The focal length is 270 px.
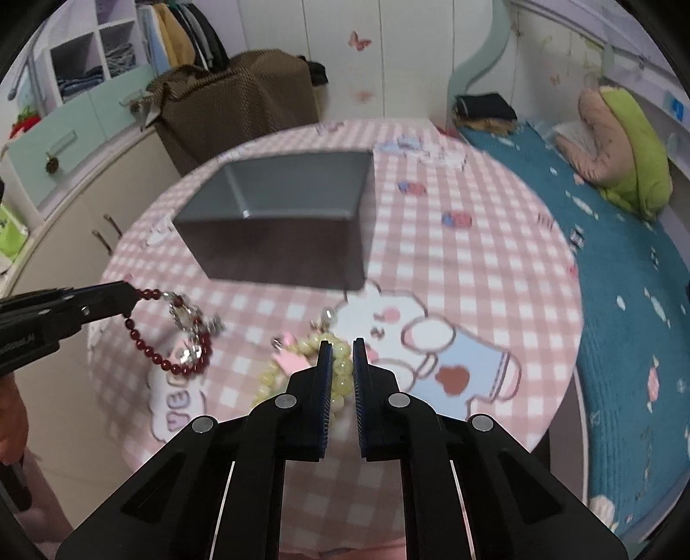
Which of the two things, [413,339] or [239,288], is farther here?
[239,288]

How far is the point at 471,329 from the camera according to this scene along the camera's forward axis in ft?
0.538

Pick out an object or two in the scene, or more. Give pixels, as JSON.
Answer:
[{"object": "dark red bead bracelet", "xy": [172, 340]}, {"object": "pale yellow bead bracelet", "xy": [301, 366]}]

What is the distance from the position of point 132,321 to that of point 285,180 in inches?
7.03

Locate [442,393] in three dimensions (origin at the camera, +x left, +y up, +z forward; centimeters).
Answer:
(-6.1, -6.3, 14.1)

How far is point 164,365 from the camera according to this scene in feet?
0.494

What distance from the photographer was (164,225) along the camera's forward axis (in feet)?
0.978

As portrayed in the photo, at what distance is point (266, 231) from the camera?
0.528ft

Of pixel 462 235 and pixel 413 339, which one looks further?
pixel 462 235

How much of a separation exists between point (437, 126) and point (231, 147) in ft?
4.039

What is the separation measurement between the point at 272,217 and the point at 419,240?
0.129 meters

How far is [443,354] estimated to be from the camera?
0.157 m

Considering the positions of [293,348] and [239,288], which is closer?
[293,348]

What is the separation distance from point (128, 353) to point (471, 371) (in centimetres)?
27.5

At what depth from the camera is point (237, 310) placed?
0.197m

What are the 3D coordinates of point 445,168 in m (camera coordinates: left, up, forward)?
(-0.134, 0.149, 0.296)

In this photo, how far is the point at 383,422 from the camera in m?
0.072

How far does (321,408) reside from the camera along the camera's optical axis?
78 mm
